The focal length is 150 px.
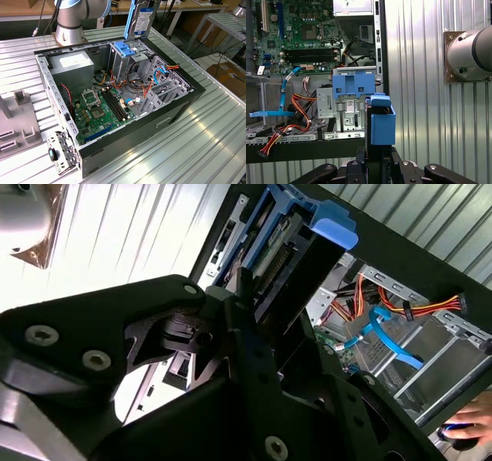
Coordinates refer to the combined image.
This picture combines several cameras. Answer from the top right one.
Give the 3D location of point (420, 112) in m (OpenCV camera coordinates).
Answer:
(0.161, 0.058, 0.477)

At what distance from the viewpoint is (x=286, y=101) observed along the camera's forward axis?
0.408m

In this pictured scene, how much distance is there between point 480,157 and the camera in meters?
0.490

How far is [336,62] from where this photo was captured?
0.439 m

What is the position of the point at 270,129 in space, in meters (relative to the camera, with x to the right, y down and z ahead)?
(-0.217, 0.077, 0.329)

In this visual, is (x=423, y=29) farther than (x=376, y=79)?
Yes

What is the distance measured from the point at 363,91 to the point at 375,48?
0.287 ft

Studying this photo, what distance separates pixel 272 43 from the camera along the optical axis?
42.8 cm

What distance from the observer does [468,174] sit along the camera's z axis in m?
0.489

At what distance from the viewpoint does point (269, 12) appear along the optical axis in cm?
42.4

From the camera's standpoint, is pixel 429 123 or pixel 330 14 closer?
pixel 330 14

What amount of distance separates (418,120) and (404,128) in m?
0.050

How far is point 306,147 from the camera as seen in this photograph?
29.0cm

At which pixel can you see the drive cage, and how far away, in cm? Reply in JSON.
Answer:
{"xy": [347, 115], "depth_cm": 30.3}

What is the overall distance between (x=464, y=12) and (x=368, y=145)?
55.0 cm

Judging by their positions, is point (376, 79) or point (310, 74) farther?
point (310, 74)

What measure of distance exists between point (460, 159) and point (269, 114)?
551mm

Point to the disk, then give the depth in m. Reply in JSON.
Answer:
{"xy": [382, 124], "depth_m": 0.124}

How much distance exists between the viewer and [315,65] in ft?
1.432
